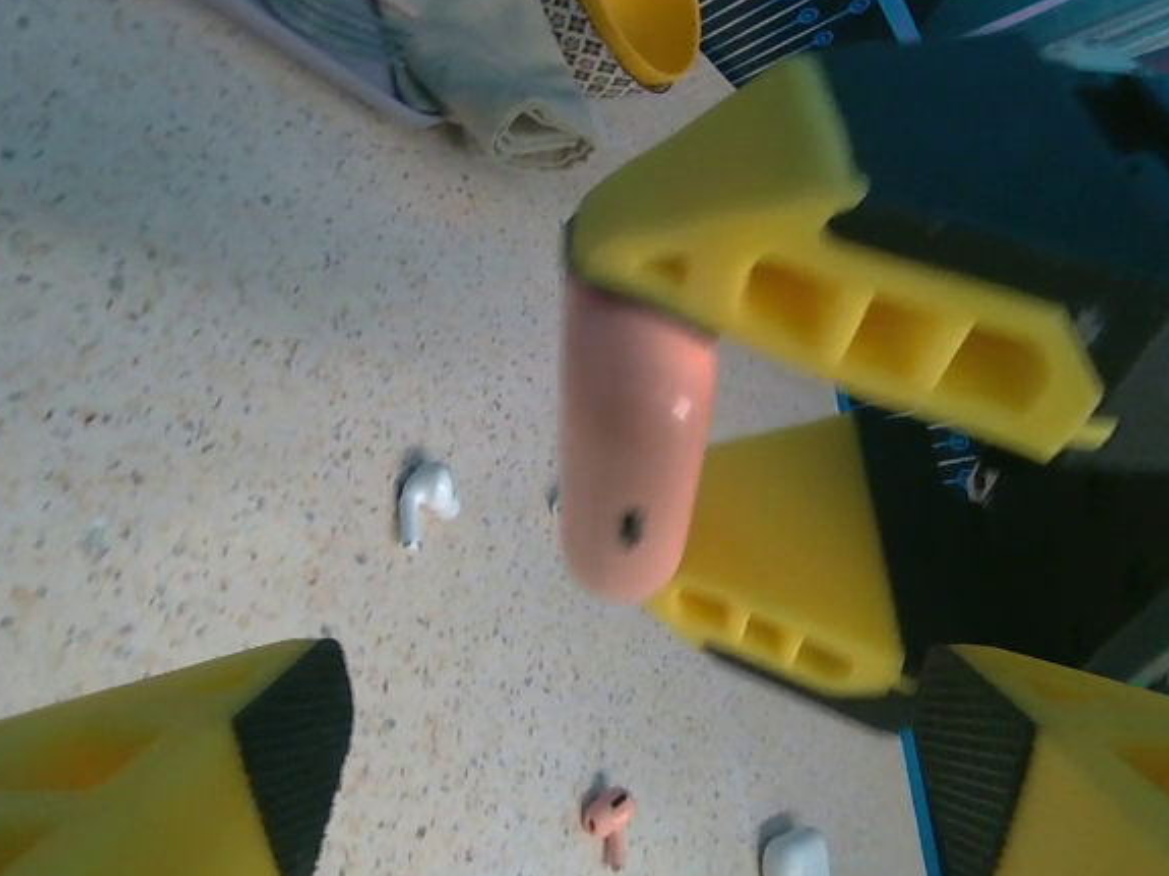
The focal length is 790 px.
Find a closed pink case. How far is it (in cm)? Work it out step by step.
Pixel: (633, 440)
Edges: (559, 435), (705, 447)
Apparent span = sqrt((705 - 559)**2 + (447 - 435)**2) = 146 px
Actual span ~ 2.0 cm
Depth = focal length * actual span / apparent span = 790 * 2.0 / 146 = 10.8 cm
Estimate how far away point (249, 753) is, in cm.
7.5
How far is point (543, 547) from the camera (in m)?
0.34
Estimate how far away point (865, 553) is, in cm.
15.0
